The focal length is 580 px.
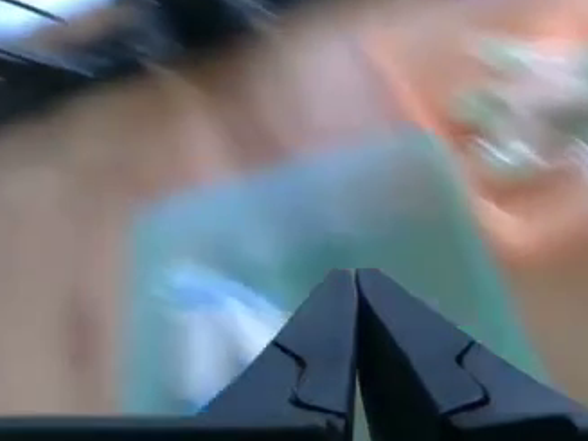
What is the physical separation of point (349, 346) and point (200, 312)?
0.268m

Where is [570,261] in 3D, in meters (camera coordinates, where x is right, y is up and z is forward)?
(0.157, -0.023, 0.327)

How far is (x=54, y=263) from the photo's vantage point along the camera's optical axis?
43.7 centimetres

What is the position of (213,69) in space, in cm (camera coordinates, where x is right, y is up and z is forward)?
(-7.3, 13.8, 52.4)

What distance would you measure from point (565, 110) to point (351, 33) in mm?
207

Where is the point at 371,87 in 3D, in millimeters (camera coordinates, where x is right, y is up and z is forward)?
(62, 106, 456)

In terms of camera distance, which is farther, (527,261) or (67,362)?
(67,362)

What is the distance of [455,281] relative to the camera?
13.30 inches

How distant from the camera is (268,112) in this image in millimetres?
470

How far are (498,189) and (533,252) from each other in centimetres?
4.8

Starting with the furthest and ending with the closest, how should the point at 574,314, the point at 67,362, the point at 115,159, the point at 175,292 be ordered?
the point at 115,159 > the point at 67,362 > the point at 175,292 > the point at 574,314

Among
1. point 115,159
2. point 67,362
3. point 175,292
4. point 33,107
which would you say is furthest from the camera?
point 33,107

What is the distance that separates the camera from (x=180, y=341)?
0.324m

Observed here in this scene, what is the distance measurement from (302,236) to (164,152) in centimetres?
16.3

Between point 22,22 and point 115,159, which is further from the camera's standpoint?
point 22,22

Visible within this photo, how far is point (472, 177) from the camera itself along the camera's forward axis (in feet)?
1.151

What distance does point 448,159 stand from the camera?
0.307 meters

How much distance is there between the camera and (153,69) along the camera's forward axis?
1.794 feet

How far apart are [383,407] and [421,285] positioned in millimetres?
268

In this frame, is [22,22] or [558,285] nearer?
[558,285]

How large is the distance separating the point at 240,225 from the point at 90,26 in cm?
37.7

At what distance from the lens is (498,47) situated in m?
0.389

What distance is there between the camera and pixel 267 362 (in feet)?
0.228
